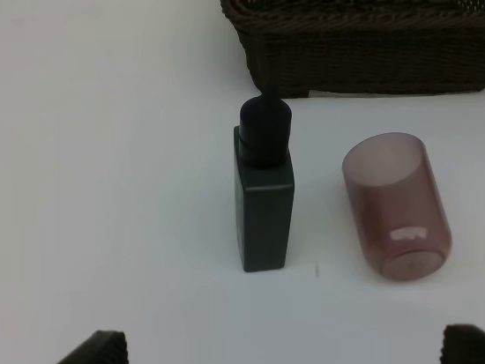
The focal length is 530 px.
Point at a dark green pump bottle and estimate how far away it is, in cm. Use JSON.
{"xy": [266, 193], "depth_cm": 32.5}
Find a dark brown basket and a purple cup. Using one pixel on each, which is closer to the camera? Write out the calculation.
Dark brown basket: at (370, 53), depth ≈ 48.2 cm
Purple cup: at (398, 207), depth ≈ 38.7 cm
Compare the depths: 38.7 < 48.2
Answer: purple cup
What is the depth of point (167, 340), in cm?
37.9
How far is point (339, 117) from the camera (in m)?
0.53
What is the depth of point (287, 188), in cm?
32.5
